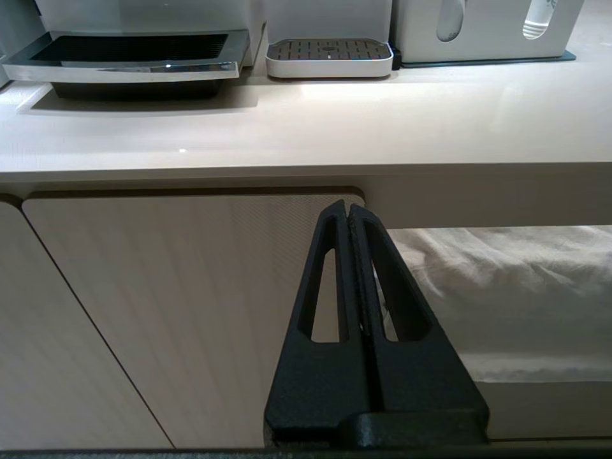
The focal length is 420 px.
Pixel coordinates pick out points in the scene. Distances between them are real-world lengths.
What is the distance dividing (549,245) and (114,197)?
0.76 meters

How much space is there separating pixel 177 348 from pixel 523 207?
563 millimetres

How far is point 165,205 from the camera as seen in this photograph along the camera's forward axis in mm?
479

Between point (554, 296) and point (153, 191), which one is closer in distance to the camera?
point (153, 191)

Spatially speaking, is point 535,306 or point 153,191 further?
point 535,306

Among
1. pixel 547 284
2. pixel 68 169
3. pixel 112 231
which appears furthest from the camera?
pixel 547 284

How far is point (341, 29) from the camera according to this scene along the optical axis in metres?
0.66

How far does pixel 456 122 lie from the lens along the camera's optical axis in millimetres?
517

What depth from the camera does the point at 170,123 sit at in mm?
527

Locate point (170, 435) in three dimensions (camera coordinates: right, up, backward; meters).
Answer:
(-0.316, -0.482, -0.963)

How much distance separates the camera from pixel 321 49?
2.084 ft

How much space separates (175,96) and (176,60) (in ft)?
0.20

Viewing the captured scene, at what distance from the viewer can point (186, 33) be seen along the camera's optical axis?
0.60 meters

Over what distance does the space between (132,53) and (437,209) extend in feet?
1.47

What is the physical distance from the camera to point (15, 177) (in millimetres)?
459

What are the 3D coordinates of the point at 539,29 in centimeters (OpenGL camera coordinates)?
(36.3, 31.2, -64.0)

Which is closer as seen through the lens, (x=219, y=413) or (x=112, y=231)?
(x=112, y=231)

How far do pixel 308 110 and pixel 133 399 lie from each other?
673mm

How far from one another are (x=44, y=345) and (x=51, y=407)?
0.26 meters

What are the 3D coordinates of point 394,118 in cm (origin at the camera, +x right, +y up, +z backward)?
(11.3, 14.2, -52.8)

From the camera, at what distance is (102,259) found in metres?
0.54

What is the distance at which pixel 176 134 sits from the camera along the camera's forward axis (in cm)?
50.5

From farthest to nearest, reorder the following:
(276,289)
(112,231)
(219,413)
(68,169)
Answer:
(219,413)
(276,289)
(112,231)
(68,169)
